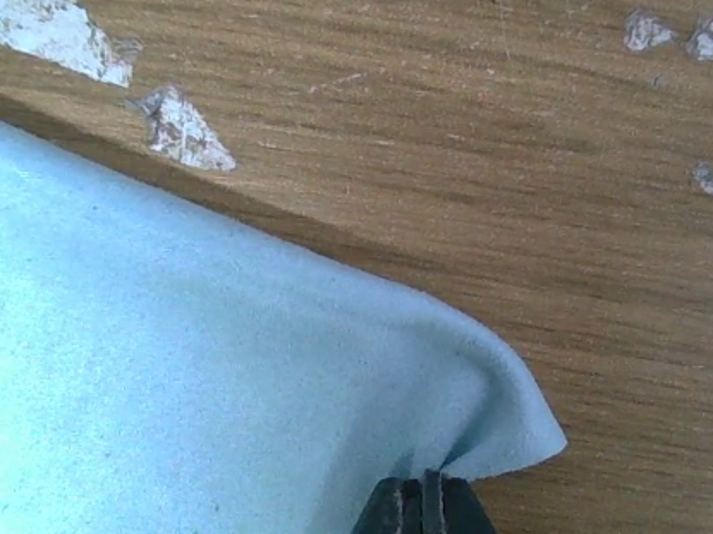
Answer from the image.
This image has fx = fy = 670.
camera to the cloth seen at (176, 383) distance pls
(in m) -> 0.094 m
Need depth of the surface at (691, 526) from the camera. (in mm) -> 91 mm
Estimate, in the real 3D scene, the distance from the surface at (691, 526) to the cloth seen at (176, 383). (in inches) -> 3.0 in
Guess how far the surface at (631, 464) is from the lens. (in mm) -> 90 mm
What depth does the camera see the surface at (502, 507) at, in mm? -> 94 mm
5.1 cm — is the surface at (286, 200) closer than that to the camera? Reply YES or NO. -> NO
